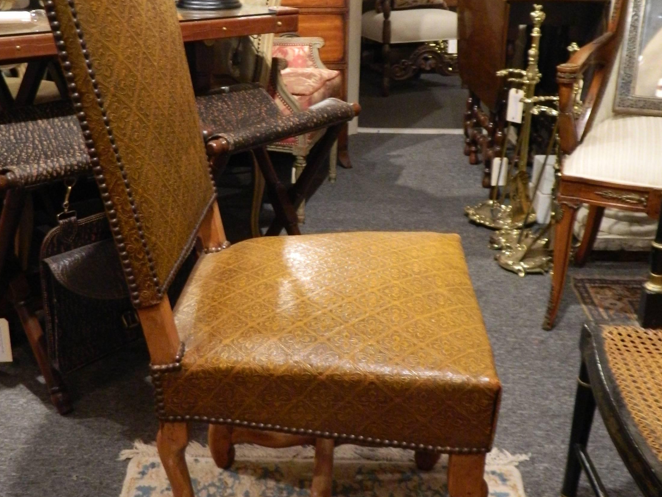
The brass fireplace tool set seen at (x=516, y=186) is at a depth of 270.3 centimetres.
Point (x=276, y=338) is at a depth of 151.8 centimetres.
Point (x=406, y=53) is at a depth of 447.1 centimetres.
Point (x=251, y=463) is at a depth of 191.4 centimetres.
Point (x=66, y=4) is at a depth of 137.6 centimetres.
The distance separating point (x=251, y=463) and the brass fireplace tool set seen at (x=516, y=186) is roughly 120.6 centimetres.
